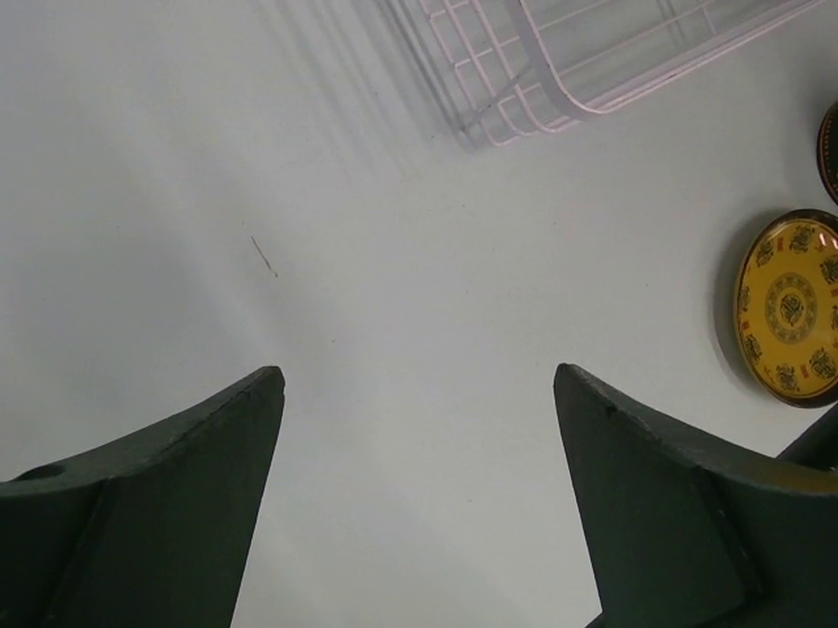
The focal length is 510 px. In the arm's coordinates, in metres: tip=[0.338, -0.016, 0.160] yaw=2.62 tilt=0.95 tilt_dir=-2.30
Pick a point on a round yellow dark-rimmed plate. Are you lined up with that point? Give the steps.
Round yellow dark-rimmed plate: pixel (787, 287)
Spot straight below the gripper: (347, 359)
Error right in the image ≈ 0.337 m
Error up in the image ≈ 0.050 m
Image right, in the arm's axes = (cos(yaw), sin(yaw)) = (cos(2.62), sin(2.62)) = (-0.867, 0.498)
Image up, in the arm's axes = (-sin(yaw), cos(yaw)) = (-0.498, -0.867)
Move = error right × image right + error up × image up = 0.337 × (-0.867, 0.498) + 0.050 × (-0.498, -0.867) = (-0.317, 0.124) m
Goal = tip + move = (0.338, -0.016) + (-0.317, 0.124) = (0.021, 0.108) m
Length of the move = √((-0.317)² + 0.124²) = 0.340 m
Lined up (within 0.02 m)? 0.340 ≥ 0.02, so no
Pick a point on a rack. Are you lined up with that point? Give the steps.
Rack: pixel (542, 66)
Spot straight below the gripper: (347, 359)
Error right in the image ≈ 0.061 m
Error up in the image ≈ 0.119 m
Image right, in the arm's axes = (cos(yaw), sin(yaw)) = (cos(2.62), sin(2.62)) = (-0.867, 0.498)
Image up, in the arm's axes = (-sin(yaw), cos(yaw)) = (-0.498, -0.867)
Move = error right × image right + error up × image up = 0.061 × (-0.867, 0.498) + 0.119 × (-0.498, -0.867) = (-0.112, -0.073) m
Goal = tip + move = (0.338, -0.016) + (-0.112, -0.073) = (0.226, -0.089) m
Length of the move = √((-0.112)² + (-0.073)²) = 0.134 m
Lined up (within 0.02 m)? 0.134 ≥ 0.02, so no
